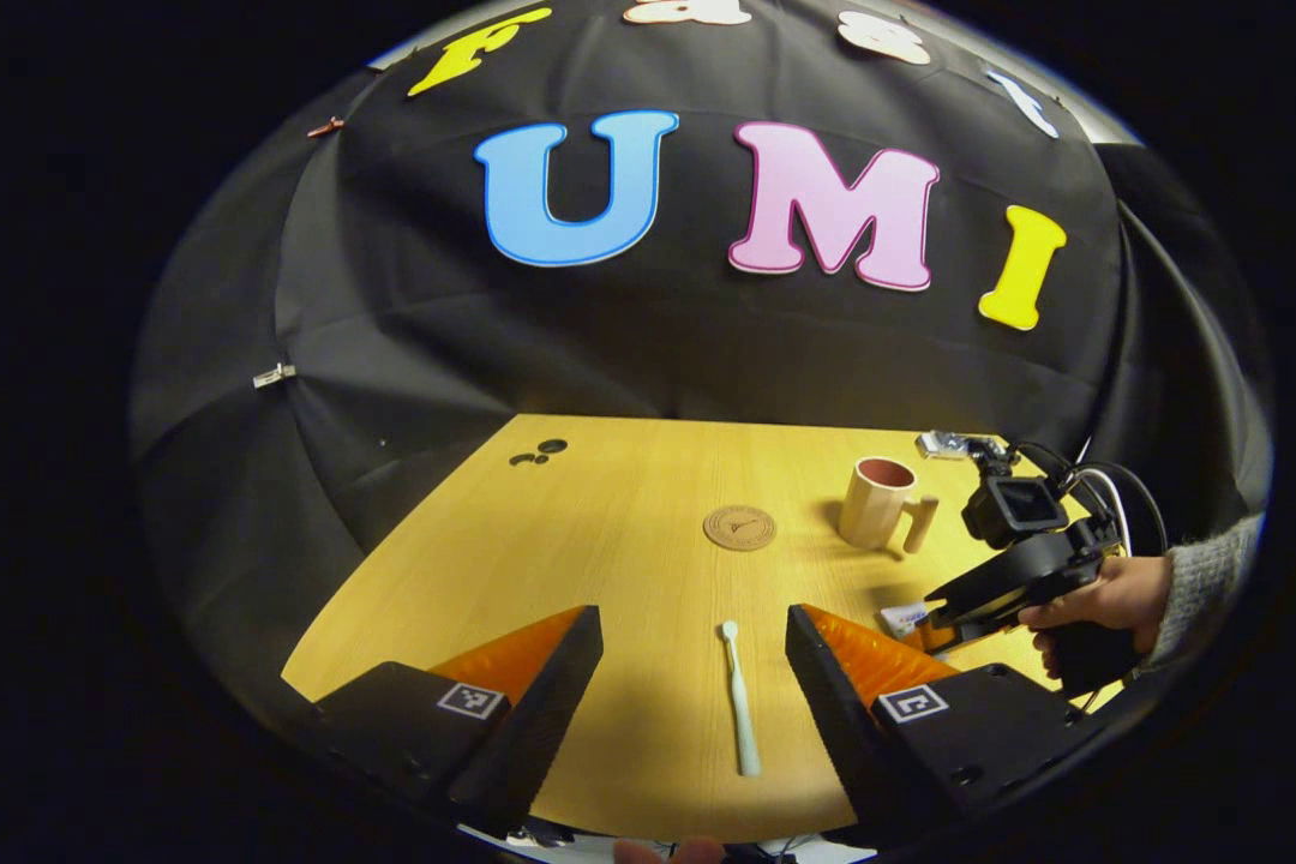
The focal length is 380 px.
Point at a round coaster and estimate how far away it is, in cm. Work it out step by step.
Location: (739, 526)
Edges: (703, 528), (775, 528)
Size in the image = 775 − 703 = 72 px
Actual size ≈ 9.1 cm
Distance from the camera = focal length × actual size ÷ size in the image = 380 × 9.1 ÷ 72 = 48.0 cm
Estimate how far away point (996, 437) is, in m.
0.714
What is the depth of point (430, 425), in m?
0.635
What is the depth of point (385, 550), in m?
0.342
